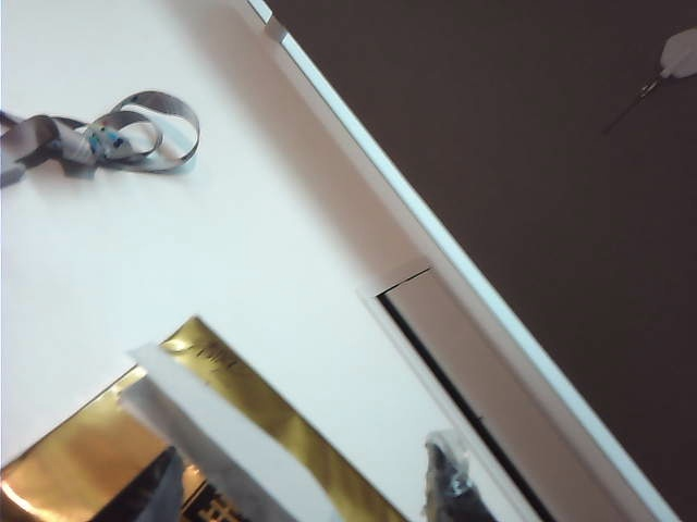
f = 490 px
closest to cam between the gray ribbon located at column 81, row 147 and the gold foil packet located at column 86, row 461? Of the gray ribbon located at column 81, row 147 and the gold foil packet located at column 86, row 461, the lower depth value goes to the gold foil packet.
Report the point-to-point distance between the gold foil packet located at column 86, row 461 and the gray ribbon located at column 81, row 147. Measured in 3D, the distance from the gold foil packet located at column 86, row 461 to the gray ribbon located at column 81, row 147 is 184 millimetres.
